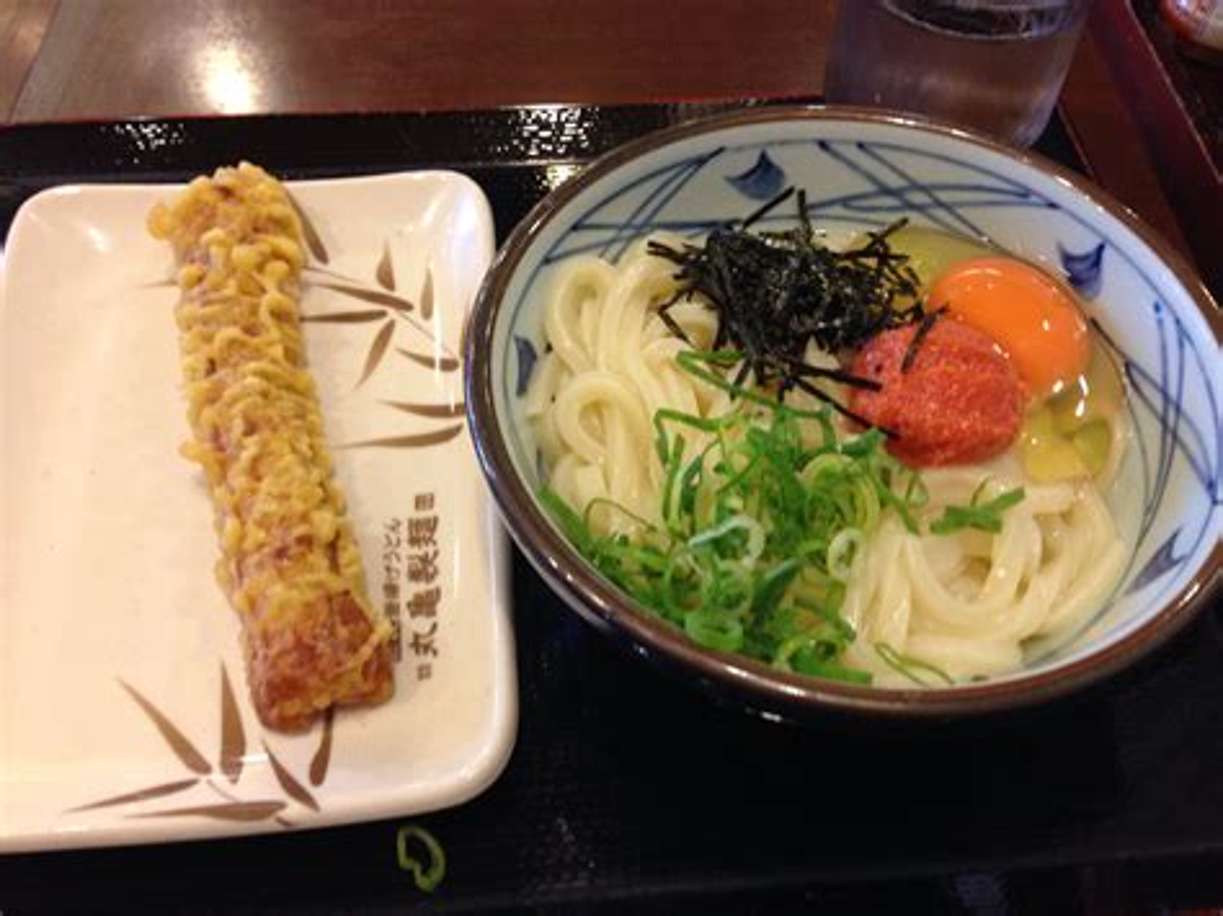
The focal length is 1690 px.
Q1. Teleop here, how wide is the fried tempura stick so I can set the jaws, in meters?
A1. 0.030 m, roughly.

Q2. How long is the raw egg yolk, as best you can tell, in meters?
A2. It comes to about 0.038 m.

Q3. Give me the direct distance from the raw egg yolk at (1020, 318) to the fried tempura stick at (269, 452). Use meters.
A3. 0.176 m or so.

